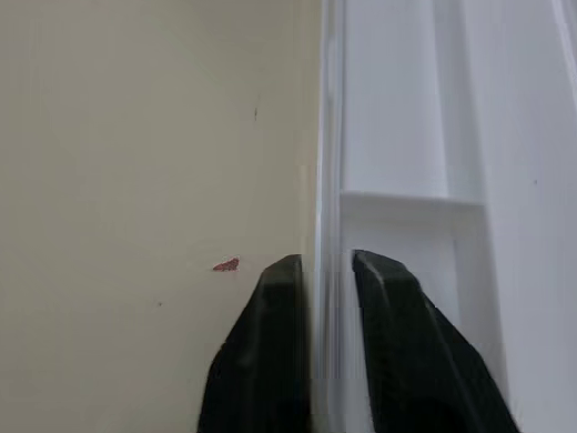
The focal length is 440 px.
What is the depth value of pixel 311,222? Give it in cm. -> 10.6 cm
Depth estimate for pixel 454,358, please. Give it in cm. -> 6.5 cm
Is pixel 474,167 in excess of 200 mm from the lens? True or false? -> false
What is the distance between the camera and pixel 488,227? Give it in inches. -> 4.2 in
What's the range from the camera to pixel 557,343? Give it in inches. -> 3.9 in
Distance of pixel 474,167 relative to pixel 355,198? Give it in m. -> 0.034 m
